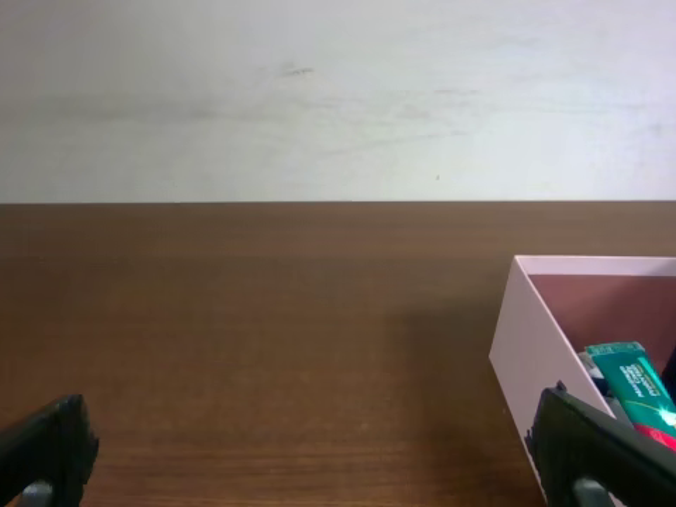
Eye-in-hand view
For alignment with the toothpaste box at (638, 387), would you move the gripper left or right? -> Right
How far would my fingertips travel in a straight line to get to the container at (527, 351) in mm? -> 232 mm
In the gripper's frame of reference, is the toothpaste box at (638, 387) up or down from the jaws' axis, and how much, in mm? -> 110 mm down
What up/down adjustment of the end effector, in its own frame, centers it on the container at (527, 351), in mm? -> 107 mm down
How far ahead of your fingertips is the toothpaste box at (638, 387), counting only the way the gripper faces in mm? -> 129 mm
